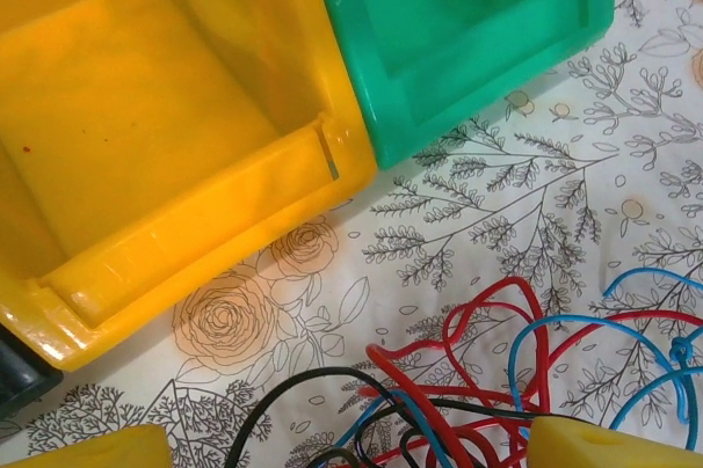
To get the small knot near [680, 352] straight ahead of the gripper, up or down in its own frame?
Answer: Down
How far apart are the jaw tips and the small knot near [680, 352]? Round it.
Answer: Approx. 6 inches
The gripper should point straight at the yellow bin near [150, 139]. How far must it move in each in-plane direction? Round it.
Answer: Left: 3 inches / up: 2 inches
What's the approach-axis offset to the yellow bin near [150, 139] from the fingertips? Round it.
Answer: Approx. 5 inches
